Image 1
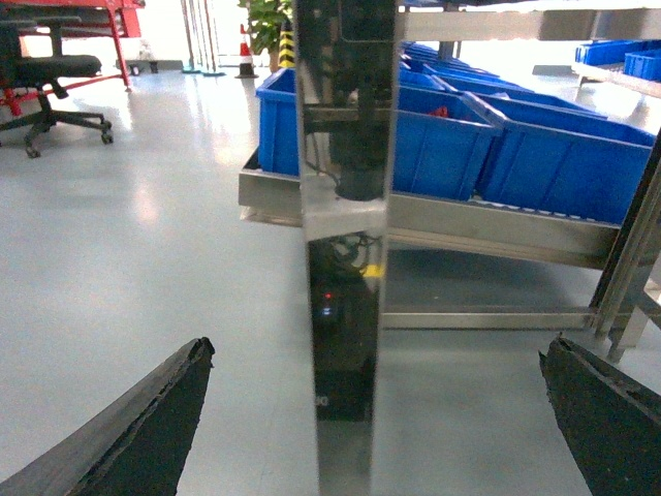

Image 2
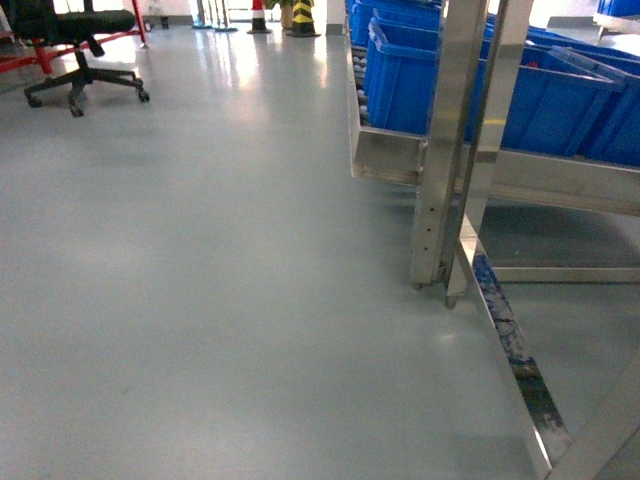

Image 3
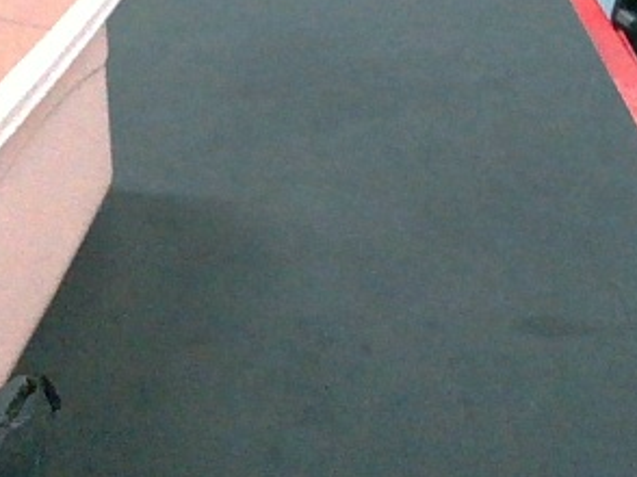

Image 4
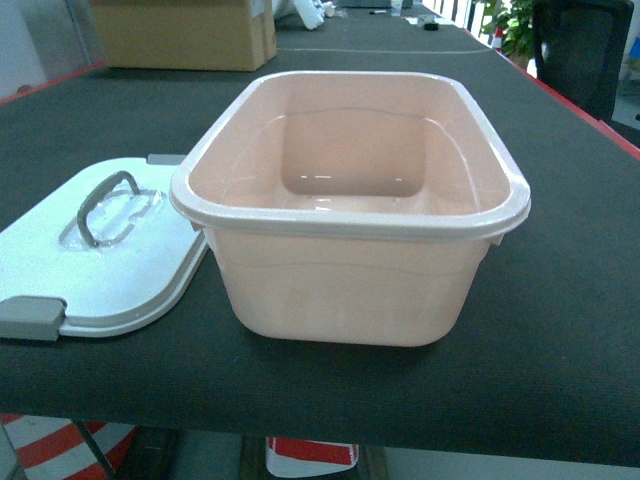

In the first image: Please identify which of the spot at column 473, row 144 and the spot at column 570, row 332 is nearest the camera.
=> the spot at column 473, row 144
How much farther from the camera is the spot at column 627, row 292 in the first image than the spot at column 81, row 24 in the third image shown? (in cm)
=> 41.4 cm
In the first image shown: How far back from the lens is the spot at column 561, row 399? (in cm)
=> approx. 9.2 cm
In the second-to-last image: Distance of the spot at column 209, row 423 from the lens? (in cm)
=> approx. 39.1 cm
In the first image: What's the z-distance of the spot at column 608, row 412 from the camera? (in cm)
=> approx. 7.8 cm
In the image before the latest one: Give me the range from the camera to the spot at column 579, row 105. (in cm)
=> approx. 69.1 cm
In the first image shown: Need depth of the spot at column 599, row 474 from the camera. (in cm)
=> approx. 8.2 cm
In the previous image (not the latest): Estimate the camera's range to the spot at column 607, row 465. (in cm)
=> approx. 37.3 cm
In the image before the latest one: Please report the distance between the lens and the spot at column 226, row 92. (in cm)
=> approx. 70.5 cm
